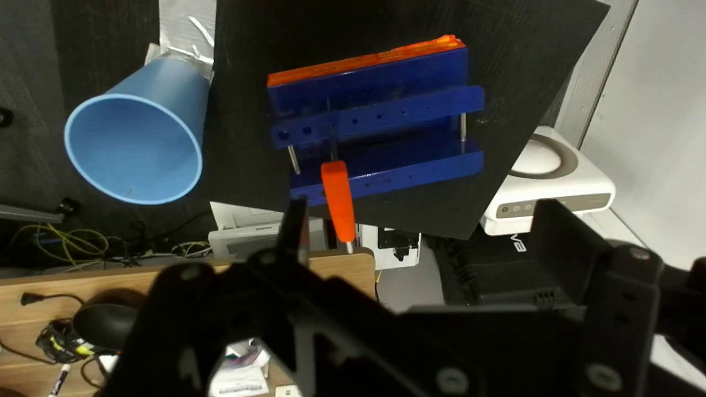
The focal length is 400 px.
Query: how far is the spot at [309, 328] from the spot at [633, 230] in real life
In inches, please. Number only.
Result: 62.0
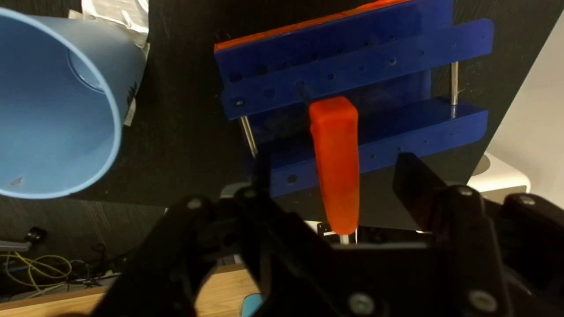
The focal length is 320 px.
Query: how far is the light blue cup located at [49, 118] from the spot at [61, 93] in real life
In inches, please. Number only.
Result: 1.3
